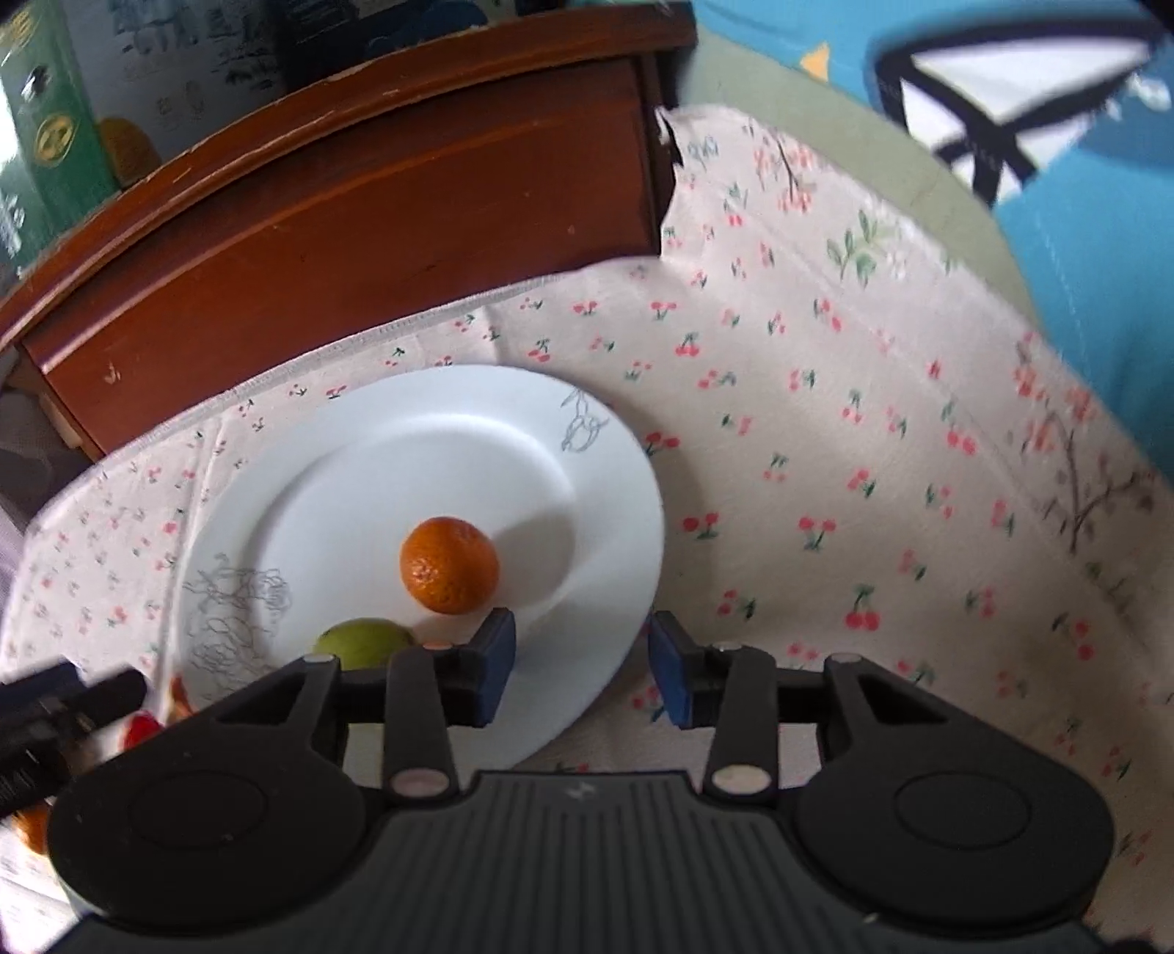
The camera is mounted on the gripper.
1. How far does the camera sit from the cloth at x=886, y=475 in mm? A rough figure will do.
The picture puts the cloth at x=886, y=475 at a depth of 192 mm.
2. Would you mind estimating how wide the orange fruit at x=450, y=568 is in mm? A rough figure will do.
The orange fruit at x=450, y=568 has a width of 34 mm.
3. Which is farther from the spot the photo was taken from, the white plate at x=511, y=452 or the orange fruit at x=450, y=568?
Between the white plate at x=511, y=452 and the orange fruit at x=450, y=568, the one lying at greater depth is the white plate.
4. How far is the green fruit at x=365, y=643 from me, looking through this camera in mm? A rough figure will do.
The green fruit at x=365, y=643 appears at a camera distance of 146 mm.
